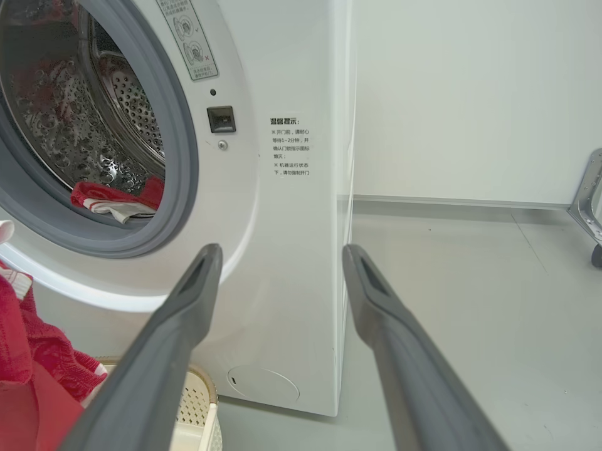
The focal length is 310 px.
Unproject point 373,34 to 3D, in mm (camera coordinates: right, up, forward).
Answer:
(151, 404, 697)

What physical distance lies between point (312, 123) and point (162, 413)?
205 mm

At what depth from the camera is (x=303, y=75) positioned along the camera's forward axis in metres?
0.21

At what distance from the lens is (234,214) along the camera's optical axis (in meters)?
0.30

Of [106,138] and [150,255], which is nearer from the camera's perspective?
[150,255]

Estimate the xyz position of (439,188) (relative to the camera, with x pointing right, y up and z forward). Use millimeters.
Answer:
(367, 97, 871)

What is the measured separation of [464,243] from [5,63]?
970mm

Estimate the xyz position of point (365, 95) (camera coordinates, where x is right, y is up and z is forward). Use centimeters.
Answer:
(14.9, 30.5, 76.7)

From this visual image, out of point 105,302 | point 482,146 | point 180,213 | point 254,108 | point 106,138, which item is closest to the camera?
point 254,108

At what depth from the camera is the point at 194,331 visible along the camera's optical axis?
0.08 meters

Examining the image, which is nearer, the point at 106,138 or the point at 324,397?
the point at 324,397

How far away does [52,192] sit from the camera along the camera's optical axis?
399 millimetres

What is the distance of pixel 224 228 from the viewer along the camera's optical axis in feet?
1.02

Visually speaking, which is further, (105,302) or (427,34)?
(427,34)

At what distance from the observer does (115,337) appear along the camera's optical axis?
1.409 ft

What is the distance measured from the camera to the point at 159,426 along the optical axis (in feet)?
0.19

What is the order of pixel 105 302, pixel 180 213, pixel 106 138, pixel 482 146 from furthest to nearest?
pixel 482 146, pixel 106 138, pixel 105 302, pixel 180 213

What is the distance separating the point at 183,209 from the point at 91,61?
52.3 cm

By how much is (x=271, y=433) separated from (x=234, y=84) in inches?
18.89

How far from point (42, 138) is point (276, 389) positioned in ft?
1.71

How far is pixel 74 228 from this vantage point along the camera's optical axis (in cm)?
37.3

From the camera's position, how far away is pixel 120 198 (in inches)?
18.06

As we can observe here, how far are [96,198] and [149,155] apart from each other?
324mm
